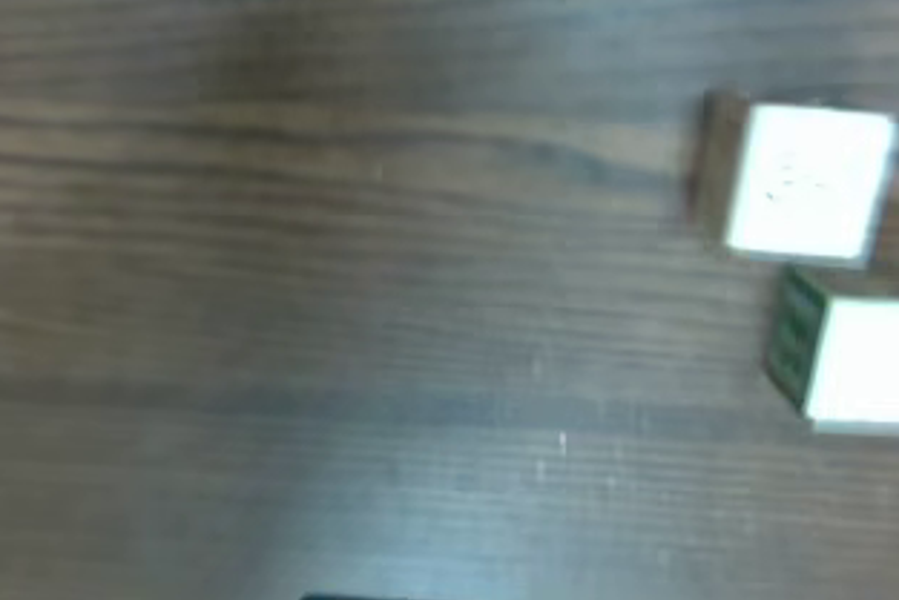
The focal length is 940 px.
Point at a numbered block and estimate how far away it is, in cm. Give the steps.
Pixel: (794, 159)
Opposite edges: (700, 168), (885, 195)
Size in the image = √((885 - 700)² + (195 - 168)²) = 187 px
Actual size ≈ 3.9 cm
Depth = focal length × actual size / size in the image = 940 × 3.9 / 187 = 19.6 cm
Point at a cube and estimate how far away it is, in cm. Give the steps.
Pixel: (871, 351)
Opposite edges: (850, 432), (880, 297)
Size in the image = √((880 - 850)² + (432 - 297)²) = 138 px
Actual size ≈ 3.2 cm
Depth = focal length × actual size / size in the image = 940 × 3.2 / 138 = 21.8 cm
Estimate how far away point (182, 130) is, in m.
0.226
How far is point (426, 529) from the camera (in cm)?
26.5
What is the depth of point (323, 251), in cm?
23.6
